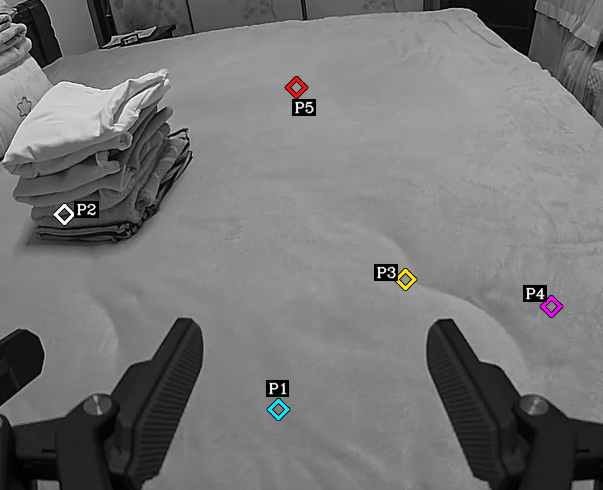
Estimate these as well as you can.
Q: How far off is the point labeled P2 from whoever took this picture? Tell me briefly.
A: 508 millimeters or so.
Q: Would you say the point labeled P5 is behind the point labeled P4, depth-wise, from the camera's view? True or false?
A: true
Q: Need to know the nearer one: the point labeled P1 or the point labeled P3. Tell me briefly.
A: The point labeled P1, it seems.
